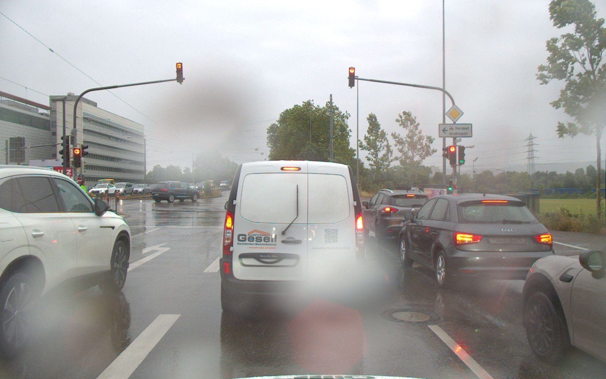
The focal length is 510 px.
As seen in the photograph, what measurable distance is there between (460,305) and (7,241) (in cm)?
566

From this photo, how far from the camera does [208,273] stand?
5.54 m

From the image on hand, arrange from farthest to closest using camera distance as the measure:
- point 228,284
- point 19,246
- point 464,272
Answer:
point 464,272
point 228,284
point 19,246

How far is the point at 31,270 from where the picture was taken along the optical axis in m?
4.60

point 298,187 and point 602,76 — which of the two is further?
point 602,76

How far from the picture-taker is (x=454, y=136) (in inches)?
911

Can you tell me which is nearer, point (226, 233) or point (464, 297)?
point (226, 233)

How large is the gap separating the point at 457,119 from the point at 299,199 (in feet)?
62.5

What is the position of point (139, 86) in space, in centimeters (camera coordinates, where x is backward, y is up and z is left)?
(-2257, 423, 749)

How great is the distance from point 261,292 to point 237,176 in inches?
50.3

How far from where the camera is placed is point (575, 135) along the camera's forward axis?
1779 cm

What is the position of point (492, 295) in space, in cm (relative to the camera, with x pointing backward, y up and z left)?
(-709, -144, -256)

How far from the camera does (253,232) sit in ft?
18.8

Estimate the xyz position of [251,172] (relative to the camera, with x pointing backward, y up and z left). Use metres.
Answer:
(-5.81, 0.15, 0.64)

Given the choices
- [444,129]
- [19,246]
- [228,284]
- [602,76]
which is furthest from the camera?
[444,129]

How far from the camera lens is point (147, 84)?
22838 mm

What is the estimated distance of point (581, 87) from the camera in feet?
55.7

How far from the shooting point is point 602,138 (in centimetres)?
1677

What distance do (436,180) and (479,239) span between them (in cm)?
1647

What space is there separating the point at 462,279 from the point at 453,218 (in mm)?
852

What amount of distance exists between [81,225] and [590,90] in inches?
632

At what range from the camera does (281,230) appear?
5.74 meters

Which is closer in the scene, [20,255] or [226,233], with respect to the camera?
[20,255]
